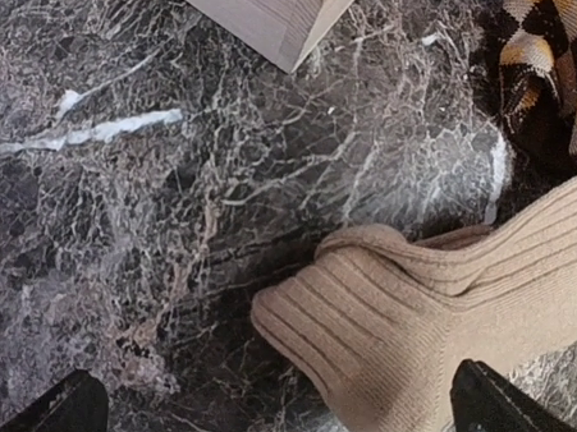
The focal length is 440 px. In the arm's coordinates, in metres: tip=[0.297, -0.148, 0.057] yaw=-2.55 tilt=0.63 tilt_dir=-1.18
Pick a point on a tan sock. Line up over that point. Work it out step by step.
Tan sock: at (379, 321)
Spot straight below the gripper: (261, 353)
Error right in the picture ≈ 0.030 m
Error up in the picture ≈ 0.014 m
Picture right, in the arm's axes = (cos(yaw), sin(yaw)) = (cos(-2.55), sin(-2.55)) = (-0.830, -0.558)
Picture up, in the arm's axes = (-sin(yaw), cos(yaw)) = (0.558, -0.830)
Move = error right × picture right + error up × picture up = 0.030 × (-0.830, -0.558) + 0.014 × (0.558, -0.830) = (-0.017, -0.028) m
Target = tip + move = (0.297, -0.148) + (-0.017, -0.028) = (0.280, -0.176) m
Distance to move = √((-0.017)² + (-0.028)²) = 0.033 m
Lined up already (within 0.02 m)? 0.033 ≥ 0.02, so no
